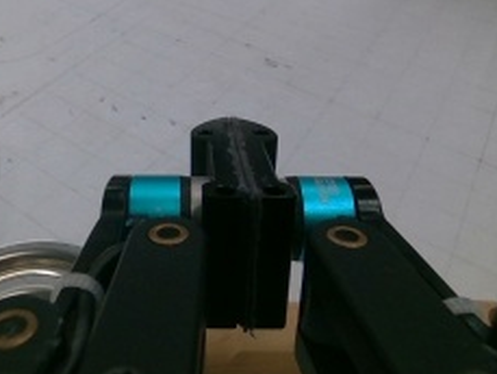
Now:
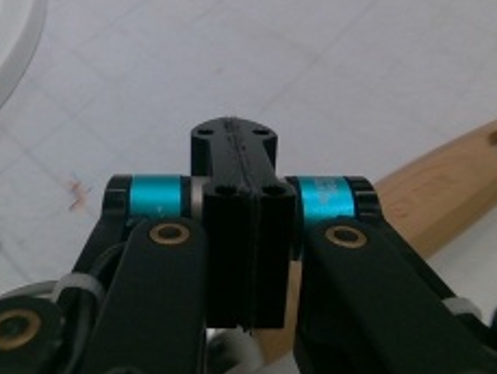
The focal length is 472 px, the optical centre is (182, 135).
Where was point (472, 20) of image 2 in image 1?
[388, 150]
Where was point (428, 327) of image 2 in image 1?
on the gripper
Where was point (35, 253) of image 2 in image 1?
out of view
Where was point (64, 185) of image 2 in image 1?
hidden
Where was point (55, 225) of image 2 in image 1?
out of view
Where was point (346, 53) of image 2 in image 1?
hidden
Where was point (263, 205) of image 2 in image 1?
on the gripper
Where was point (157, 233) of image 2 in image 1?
on the gripper
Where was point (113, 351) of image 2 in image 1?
on the gripper
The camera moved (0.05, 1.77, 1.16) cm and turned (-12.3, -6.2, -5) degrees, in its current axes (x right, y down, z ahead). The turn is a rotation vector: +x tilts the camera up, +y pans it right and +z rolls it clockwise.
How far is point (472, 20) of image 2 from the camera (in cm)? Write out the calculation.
Match in image 1: (388, 150)
Lens distortion: small
Corrected for the turn = (388, 150) rotated by (12.3, 6.2, 5) degrees = (458, 67)
Parallax in y = 67 − 20 = 47 px
Pixels from centre = 67 − 135 = -68 px
Depth = (focal length × move down − pixels from centre × move ahead) / parallax = (472 × 1.77 − (-68) × 1.16) / 47 = (835.44 − (-78.88)) / 47 = 914.32 / 47 = 19.5 cm
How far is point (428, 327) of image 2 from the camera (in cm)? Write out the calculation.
Match in image 1: it moves with the camera, so can't triangulate
Depth by eye ≈ 5.0 cm
